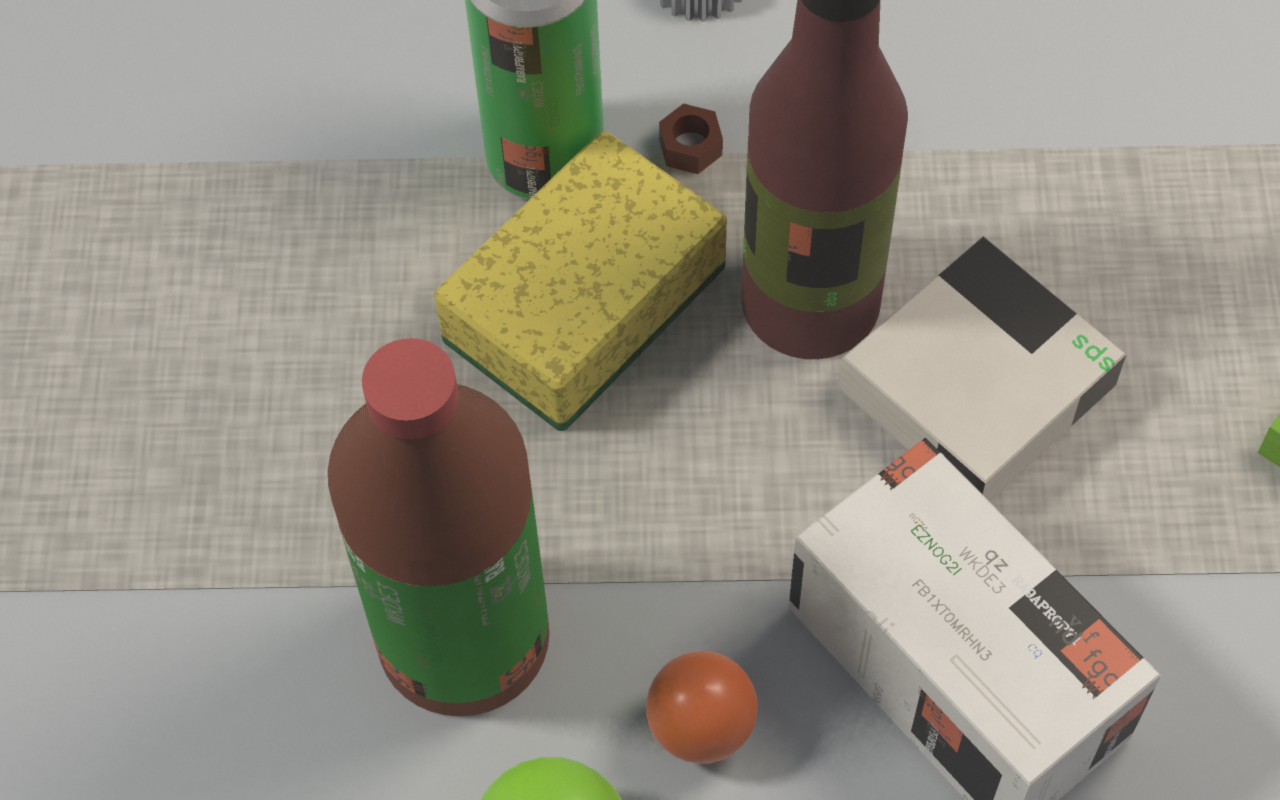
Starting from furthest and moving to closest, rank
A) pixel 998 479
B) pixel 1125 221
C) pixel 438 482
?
1. pixel 1125 221
2. pixel 998 479
3. pixel 438 482

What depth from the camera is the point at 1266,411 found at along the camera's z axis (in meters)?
0.987

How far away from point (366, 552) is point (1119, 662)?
0.277 meters

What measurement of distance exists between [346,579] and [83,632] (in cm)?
10.7

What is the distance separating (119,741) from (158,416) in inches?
5.65

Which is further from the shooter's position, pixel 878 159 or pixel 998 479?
pixel 998 479

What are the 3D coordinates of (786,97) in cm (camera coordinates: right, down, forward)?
(5.4, -11.1, 86.6)

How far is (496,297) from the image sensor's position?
0.972m

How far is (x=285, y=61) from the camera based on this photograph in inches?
42.56

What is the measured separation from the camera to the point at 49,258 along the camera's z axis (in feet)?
3.386

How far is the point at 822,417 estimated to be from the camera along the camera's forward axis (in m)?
0.989

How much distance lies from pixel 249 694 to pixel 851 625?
24.0cm

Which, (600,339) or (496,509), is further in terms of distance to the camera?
(600,339)

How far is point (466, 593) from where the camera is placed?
2.714 ft

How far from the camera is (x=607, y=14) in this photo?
1.091m

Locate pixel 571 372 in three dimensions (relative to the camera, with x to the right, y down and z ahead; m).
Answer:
(-0.028, -0.011, 0.956)

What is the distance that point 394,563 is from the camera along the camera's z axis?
31.66 inches
